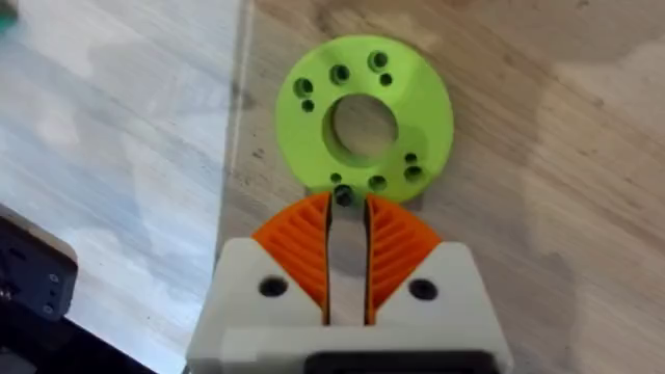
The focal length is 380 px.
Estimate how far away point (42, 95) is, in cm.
25.0
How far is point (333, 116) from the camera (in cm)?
19.8
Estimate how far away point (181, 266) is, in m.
0.277
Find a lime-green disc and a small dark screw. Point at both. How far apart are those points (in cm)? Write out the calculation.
Lime-green disc: at (417, 104), depth ≈ 18.6 cm
Small dark screw: at (343, 194), depth ≈ 20.0 cm
Gap across the image ≈ 5.7 cm
Depth gap = 20.0 - 18.6 = 1.4 cm
Total distance = sqrt(gap across the image^2 + depth gap^2) = sqrt(5.7^2 + 1.4^2) = 5.9 cm
